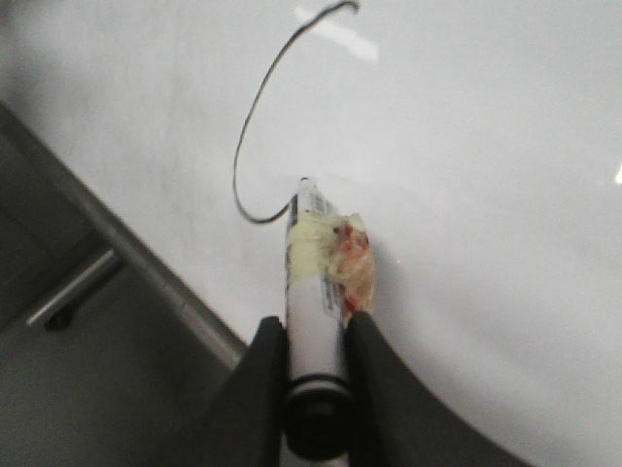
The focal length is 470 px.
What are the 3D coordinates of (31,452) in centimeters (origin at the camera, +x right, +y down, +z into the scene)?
(-66.8, 54.0, 112.7)

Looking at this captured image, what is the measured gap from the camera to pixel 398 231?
0.19m

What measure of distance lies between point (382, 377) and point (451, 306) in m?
0.10

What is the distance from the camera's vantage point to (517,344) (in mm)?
168

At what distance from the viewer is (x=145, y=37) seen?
0.850 feet

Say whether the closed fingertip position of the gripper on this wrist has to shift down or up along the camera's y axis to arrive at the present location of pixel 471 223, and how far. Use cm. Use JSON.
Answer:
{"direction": "up", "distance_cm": 3.2}

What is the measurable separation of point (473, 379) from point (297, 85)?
5.45 inches

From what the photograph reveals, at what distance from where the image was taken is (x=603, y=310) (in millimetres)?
151

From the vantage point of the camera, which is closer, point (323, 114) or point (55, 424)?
point (323, 114)

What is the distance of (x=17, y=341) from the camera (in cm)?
127.5

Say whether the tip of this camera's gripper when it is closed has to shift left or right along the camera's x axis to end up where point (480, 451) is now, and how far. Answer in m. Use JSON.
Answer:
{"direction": "right", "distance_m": 0.021}

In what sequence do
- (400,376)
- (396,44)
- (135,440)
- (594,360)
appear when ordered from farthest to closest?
(135,440) > (396,44) > (594,360) > (400,376)

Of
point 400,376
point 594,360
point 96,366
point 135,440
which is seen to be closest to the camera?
point 400,376

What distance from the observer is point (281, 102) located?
21.2cm

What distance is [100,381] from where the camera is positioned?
1188mm

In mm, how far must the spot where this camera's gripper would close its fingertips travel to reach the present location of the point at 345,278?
21

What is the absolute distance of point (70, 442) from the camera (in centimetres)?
112.3

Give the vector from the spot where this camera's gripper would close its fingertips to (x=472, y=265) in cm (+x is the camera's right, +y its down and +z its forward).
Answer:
(5.6, -1.7, 5.5)

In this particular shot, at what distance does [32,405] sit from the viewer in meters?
1.19

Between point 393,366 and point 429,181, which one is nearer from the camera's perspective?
point 393,366

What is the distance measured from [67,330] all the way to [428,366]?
1.31 m

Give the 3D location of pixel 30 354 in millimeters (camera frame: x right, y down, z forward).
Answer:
(-742, 342, 1253)

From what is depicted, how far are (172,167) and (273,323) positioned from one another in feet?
0.58

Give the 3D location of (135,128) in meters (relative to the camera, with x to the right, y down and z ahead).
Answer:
(-0.104, -0.055, 0.278)

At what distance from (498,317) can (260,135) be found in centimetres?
12.8

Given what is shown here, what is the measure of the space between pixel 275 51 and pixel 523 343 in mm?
154

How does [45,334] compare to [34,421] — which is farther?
[45,334]
